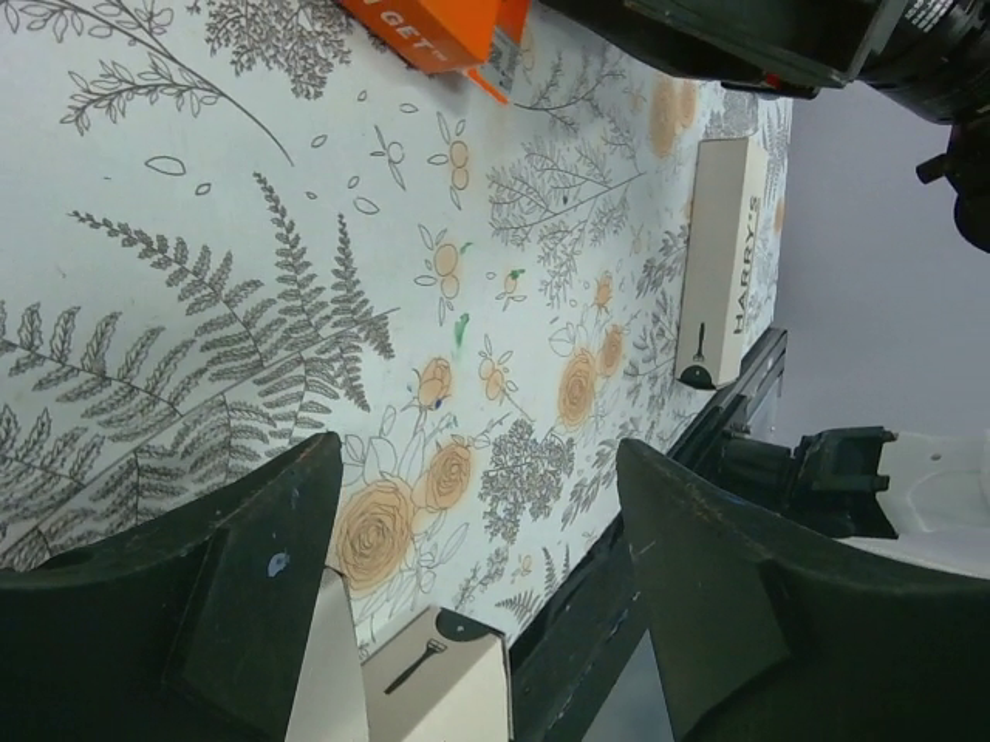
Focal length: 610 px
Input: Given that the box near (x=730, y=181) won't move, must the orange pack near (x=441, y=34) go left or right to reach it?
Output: Right
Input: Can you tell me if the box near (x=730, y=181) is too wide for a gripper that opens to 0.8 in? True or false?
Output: True
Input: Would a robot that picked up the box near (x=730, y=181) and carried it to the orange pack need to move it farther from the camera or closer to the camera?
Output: Closer
